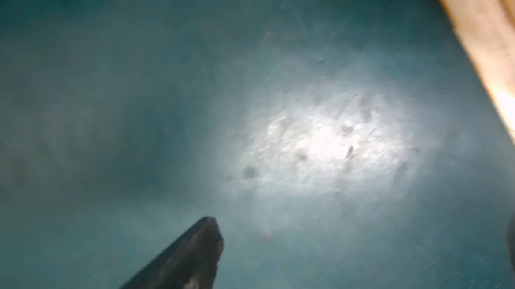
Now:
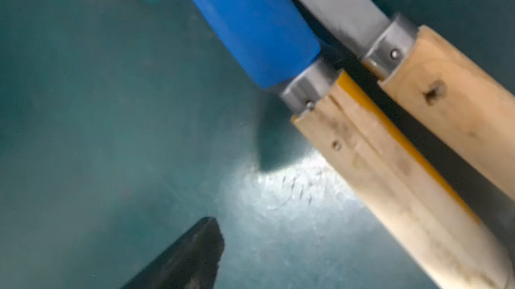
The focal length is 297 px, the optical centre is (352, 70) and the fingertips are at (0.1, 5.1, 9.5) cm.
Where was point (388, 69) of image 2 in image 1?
out of view
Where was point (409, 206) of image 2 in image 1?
[507, 45]
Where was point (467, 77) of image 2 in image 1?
out of view
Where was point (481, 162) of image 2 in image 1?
out of view
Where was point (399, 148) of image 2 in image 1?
[502, 9]
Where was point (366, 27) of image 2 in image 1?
out of view
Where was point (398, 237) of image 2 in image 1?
[487, 70]
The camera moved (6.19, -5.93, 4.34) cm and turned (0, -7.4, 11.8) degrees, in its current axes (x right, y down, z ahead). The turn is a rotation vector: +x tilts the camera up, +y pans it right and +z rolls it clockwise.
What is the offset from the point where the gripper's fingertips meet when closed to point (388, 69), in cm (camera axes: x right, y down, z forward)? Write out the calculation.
In image 1: out of view, so can't triangulate
Depth: about 7.8 cm
Right of the camera = (x - centre x) * depth / focal length = (388 - 352) * 7.8 / 297 = 0.9 cm
Down from the camera = (y - centre y) * depth / focal length = (69 - 70) * 7.8 / 297 = 0.0 cm
From the fingertips = (right, down, depth) - fingertips = (0.9, 0.0, 7.8) - (0.1, 5.1, 9.5) = (0.8, -5.1, -1.7) cm
Would the fingertips close on that exact spot? no
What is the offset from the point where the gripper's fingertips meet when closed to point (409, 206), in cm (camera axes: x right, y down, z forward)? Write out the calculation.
In image 1: (507, 45)
Lens distortion: small
Without the rotation = (507, 45) rotated by (0, 7.4, -11.8) degrees = (550, 5)
Parallax in y = 5 - 206 = -201 px
Pixels from centre = 5 - 70 = -65 px
Depth = (focal length * move down - pixels from centre * move ahead) / parallax = (297 * (-5.93) - (-65) * 4.34) / (-201) = (-1761.21 - (-282.1)) / (-201) = -1479.11 / (-201) = 7.4 cm
Right of the camera: about 1.4 cm
Down from the camera: about 3.2 cm
From the fingertips = (right, down, depth) - fingertips = (1.4, 3.2, 7.4) - (0.1, 5.1, 9.5) = (1.3, -1.9, -2.1) cm
Would the fingertips close on that exact spot? no
